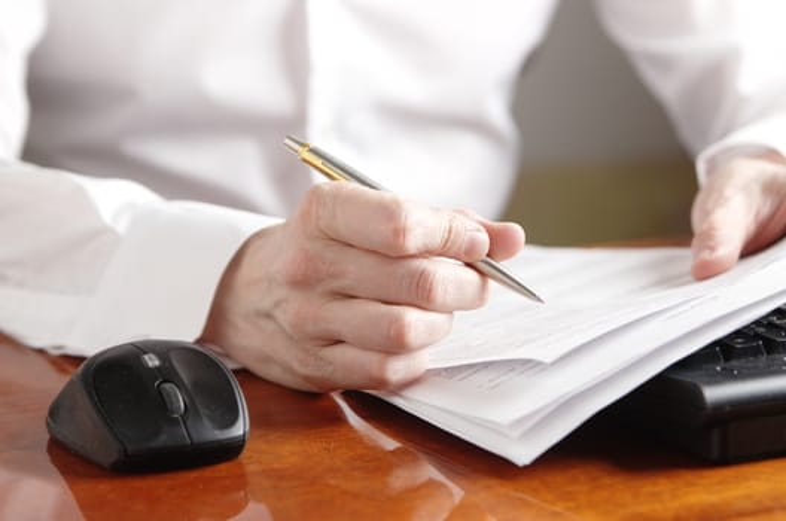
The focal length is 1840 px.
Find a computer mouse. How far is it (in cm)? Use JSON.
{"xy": [151, 408], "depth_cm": 71.7}
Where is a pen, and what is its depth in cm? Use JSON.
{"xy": [359, 177], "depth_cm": 80.3}
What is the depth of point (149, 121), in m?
1.195
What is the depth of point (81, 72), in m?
1.186
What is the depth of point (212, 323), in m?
0.880
